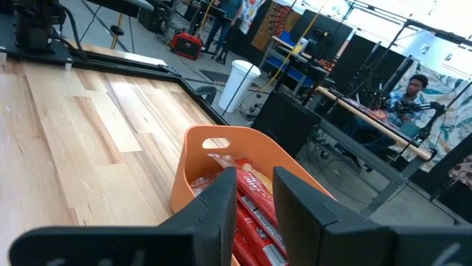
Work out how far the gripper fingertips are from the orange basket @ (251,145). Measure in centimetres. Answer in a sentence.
From the end effector fingertips to the orange basket @ (251,145) it is 31.5 cm.

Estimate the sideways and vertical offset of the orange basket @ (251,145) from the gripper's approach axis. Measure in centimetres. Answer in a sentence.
In the gripper's own frame, pointing the fingers straight at the orange basket @ (251,145) calls for a shift of 1.9 cm to the right and 11.2 cm down.

